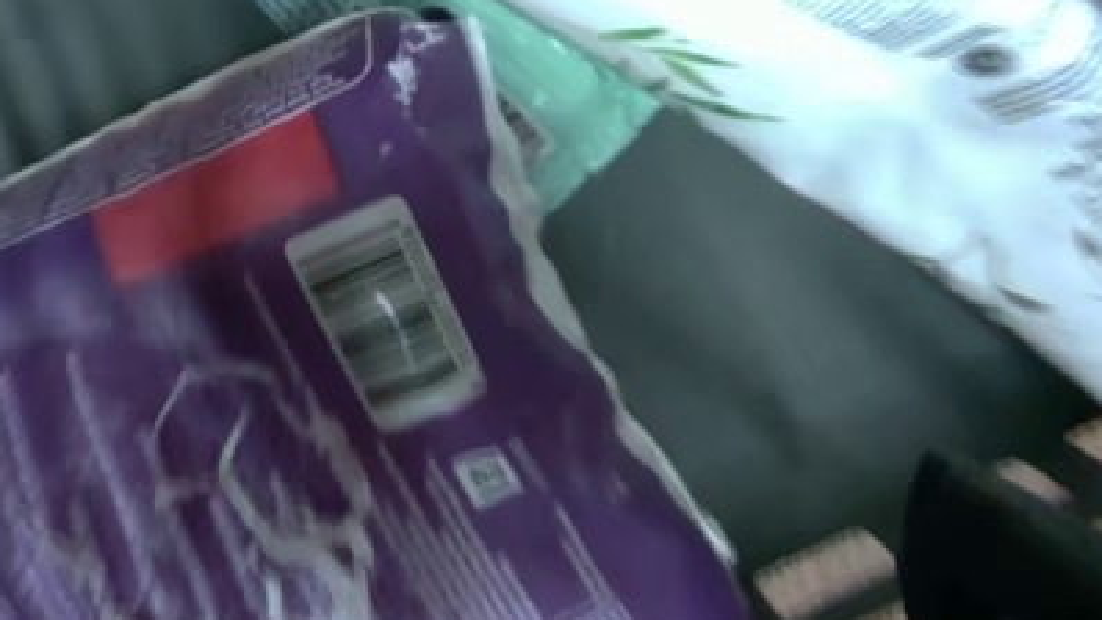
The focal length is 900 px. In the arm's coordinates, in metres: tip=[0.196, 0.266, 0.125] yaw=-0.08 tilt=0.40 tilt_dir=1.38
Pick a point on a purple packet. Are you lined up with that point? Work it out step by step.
Purple packet: at (228, 336)
Where the gripper would land: (407, 401)
Error right in the image: about -0.027 m
Error up in the image: about 0.009 m
Image right, in the arm's axes = (cos(yaw), sin(yaw)) = (cos(-0.08), sin(-0.08)) = (0.997, -0.080)
Image up, in the arm's axes = (-sin(yaw), cos(yaw)) = (0.080, 0.997)
Move = error right * image right + error up * image up = -0.027 * (0.997, -0.080) + 0.009 * (0.080, 0.997) = (-0.026, 0.011) m
Target = tip + move = (0.196, 0.266) + (-0.026, 0.011) = (0.170, 0.277) m
Length of the move = sqrt((-0.026)^2 + 0.011^2) = 0.028 m
Lined up (within 0.02 m)? 0.028 >= 0.02, so no
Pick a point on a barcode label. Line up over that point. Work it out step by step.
Barcode label: at (361, 264)
Where the gripper would land: (407, 401)
Error right in the image: about -0.007 m
Error up in the image: about 0.020 m
Image right, in the arm's axes = (cos(yaw), sin(yaw)) = (cos(-0.08), sin(-0.08)) = (0.997, -0.080)
Image up, in the arm's axes = (-sin(yaw), cos(yaw)) = (0.080, 0.997)
Move = error right * image right + error up * image up = -0.007 * (0.997, -0.080) + 0.020 * (0.080, 0.997) = (-0.005, 0.021) m
Target = tip + move = (0.196, 0.266) + (-0.005, 0.021) = (0.191, 0.287) m
Length of the move = sqrt((-0.005)^2 + 0.021^2) = 0.022 m
Lined up before moving (within 0.02 m)? 0.022 >= 0.02, so no
